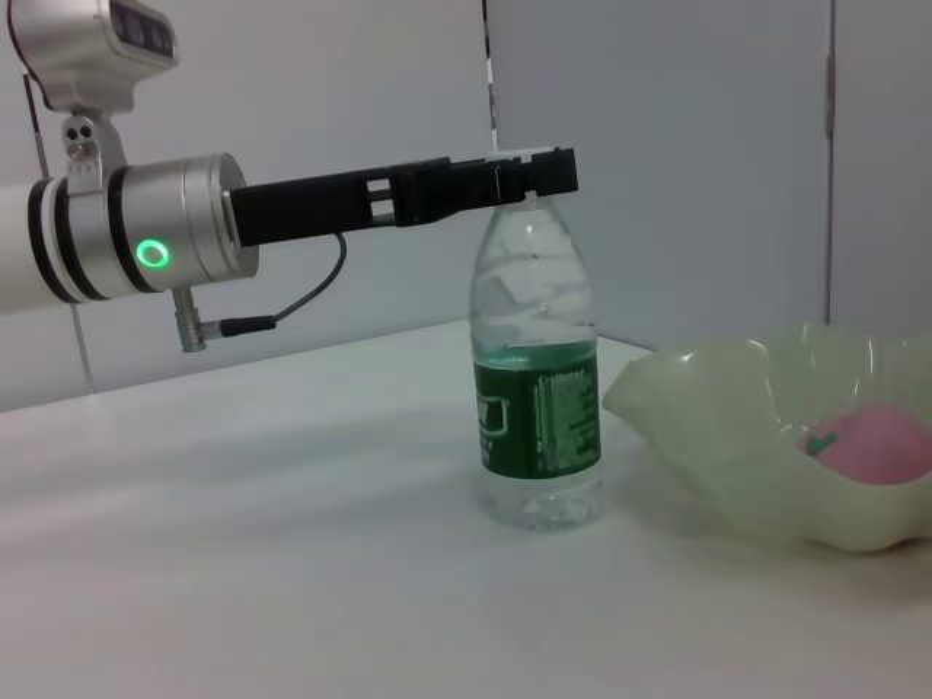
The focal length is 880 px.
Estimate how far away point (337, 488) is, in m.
0.502
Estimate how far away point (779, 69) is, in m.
0.549
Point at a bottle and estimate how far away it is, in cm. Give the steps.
Pixel: (532, 319)
Opposite edges: (526, 196), (544, 529)
Apparent size = √((544 − 526)² + (529 − 196)²) = 333 px
Real size ≈ 15.8 cm
Distance from the camera = focal length × real size / apparent size = 880 × 15.8 / 333 = 41.8 cm
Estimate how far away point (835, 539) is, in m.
0.371
